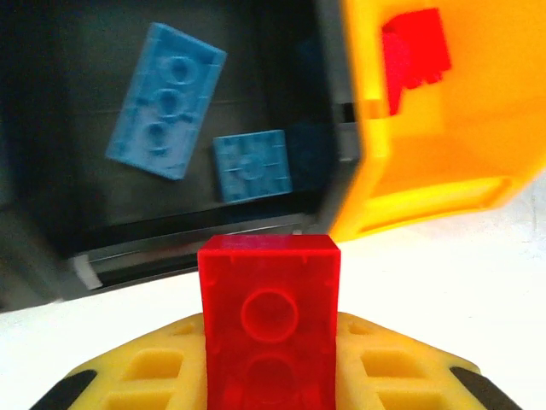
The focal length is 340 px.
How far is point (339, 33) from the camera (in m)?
0.12
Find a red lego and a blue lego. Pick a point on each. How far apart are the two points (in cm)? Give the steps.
Red lego: pixel (270, 285), depth: about 6.8 cm
Blue lego: pixel (177, 73), depth: about 15.6 cm
Gap across the image: about 8.9 cm
Depth gap = 15.6 - 6.8 = 8.8 cm
Distance = sqrt(gap across the image^2 + depth gap^2) = sqrt(8.9^2 + 8.8^2) = 12.5 cm
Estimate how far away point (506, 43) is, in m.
0.17
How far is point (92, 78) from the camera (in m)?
0.16
